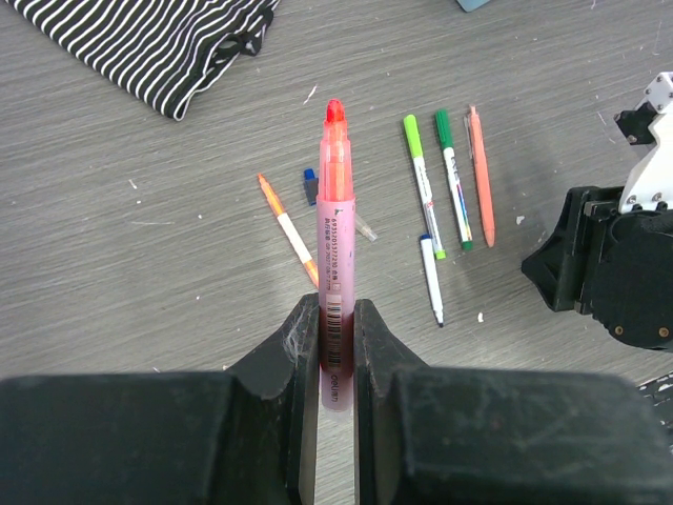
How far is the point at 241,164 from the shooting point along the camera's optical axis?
38.4 cm

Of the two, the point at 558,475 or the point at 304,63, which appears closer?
the point at 558,475

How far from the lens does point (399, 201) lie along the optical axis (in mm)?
396

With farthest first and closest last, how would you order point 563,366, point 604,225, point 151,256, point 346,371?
point 563,366 > point 151,256 > point 604,225 > point 346,371

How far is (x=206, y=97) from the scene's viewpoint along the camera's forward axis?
15.34 inches

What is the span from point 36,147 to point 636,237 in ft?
1.570

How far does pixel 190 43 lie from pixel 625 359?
1.676 feet

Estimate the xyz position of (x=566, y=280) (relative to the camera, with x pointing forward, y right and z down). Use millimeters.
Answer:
(316, 177, 20)

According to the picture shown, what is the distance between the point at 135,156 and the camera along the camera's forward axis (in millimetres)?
373

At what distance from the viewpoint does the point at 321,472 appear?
0.352m

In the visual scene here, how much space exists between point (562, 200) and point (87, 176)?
456 millimetres

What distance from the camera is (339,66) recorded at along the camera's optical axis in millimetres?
410

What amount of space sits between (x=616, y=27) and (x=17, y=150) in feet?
2.056

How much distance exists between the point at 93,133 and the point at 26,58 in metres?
0.094

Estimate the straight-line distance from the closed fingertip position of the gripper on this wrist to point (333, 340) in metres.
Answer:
0.026

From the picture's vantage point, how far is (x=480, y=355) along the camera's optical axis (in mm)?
383

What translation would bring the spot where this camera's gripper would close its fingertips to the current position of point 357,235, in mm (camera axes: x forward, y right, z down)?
(236, 21, -35)

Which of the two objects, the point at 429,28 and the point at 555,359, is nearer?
the point at 555,359

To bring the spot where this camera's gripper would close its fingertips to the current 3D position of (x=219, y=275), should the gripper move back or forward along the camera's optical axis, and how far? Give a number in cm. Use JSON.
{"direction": "forward", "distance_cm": 21.7}

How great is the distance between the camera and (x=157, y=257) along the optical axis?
0.362 m

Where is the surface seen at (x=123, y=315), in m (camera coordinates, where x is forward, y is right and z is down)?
(0.352, -0.184, 0.052)

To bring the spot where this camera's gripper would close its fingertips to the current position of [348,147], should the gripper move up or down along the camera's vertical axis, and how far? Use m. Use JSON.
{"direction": "up", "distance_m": 0.045}

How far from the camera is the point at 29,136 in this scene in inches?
14.38

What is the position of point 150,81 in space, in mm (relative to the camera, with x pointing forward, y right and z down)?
(369, -168, -156)

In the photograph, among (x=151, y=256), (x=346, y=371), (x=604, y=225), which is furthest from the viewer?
(x=151, y=256)

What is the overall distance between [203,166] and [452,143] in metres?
0.243

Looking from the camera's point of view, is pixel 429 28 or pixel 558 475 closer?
pixel 558 475
